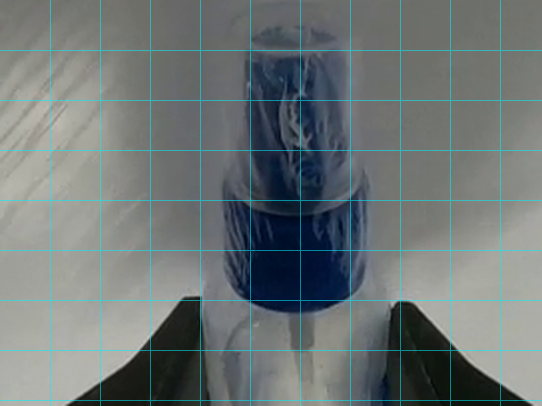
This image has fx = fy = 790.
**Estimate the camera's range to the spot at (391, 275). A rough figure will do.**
around 162 mm

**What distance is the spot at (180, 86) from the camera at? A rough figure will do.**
around 136 mm

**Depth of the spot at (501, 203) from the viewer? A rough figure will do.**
around 156 mm

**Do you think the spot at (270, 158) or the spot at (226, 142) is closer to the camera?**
the spot at (270, 158)

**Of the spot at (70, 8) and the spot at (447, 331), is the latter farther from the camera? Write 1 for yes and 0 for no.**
1

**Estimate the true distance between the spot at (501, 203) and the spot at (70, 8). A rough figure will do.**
around 89 mm

